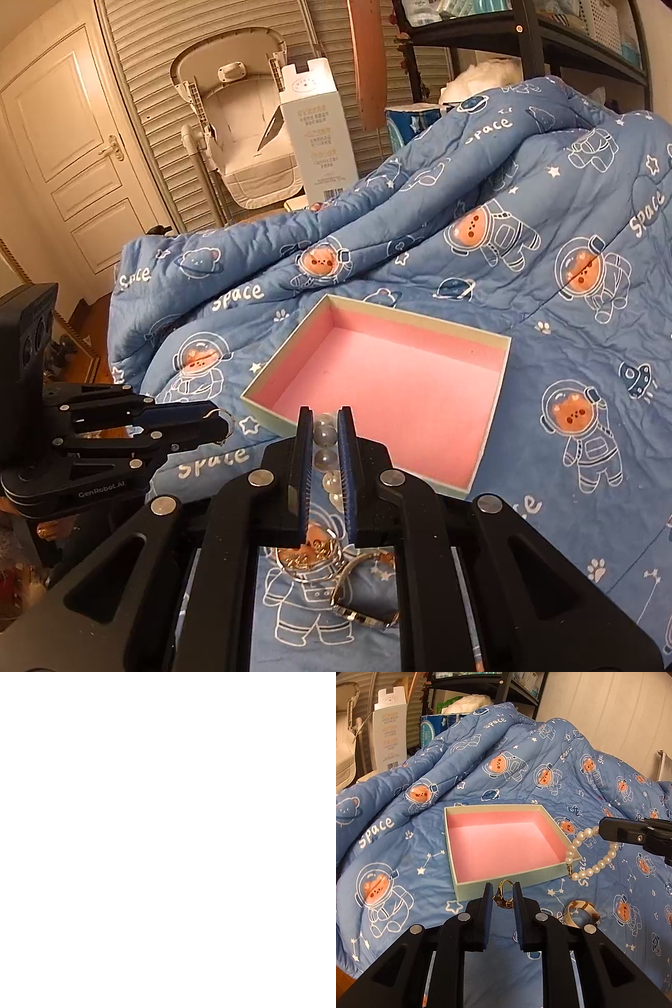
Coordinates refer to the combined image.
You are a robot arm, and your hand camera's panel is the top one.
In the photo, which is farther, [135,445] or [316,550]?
[316,550]

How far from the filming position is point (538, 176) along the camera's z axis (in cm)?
26.2

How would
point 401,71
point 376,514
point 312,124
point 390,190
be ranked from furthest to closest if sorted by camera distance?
1. point 401,71
2. point 312,124
3. point 390,190
4. point 376,514

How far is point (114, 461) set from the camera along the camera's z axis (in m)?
0.124

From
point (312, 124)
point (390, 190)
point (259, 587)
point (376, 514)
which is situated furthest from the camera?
point (312, 124)

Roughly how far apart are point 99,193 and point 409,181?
7.032ft

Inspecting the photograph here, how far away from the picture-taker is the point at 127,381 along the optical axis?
0.394 meters

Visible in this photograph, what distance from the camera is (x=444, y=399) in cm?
28.3

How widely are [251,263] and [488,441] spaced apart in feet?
1.129

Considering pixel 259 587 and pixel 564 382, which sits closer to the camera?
pixel 259 587

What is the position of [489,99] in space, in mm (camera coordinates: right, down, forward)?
(237, -357, 342)

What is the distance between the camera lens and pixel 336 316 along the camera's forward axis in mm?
361

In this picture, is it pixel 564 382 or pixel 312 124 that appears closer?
pixel 564 382

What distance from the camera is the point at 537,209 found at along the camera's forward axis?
271 millimetres

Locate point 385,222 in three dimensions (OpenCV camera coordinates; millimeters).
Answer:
(62, -141, 374)

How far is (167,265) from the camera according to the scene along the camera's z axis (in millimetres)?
370

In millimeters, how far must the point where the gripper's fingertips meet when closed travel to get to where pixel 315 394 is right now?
186

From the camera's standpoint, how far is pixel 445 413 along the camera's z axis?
0.272 m

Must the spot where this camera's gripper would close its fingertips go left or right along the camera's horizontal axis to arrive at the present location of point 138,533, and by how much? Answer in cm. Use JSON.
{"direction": "left", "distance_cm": 3.7}

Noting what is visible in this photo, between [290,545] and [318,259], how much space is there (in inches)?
14.76

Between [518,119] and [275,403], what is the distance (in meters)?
0.471

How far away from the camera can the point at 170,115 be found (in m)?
1.001

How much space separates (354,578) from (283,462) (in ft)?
0.566

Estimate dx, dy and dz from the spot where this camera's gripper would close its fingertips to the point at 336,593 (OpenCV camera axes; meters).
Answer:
(0.007, 0.149, 0.043)

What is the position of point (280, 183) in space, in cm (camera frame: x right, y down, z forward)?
(-21.6, -60.3, 115.0)

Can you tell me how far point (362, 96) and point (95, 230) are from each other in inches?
80.44

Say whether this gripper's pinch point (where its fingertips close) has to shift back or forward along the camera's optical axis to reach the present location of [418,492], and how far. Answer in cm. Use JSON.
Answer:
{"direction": "back", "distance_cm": 6.0}
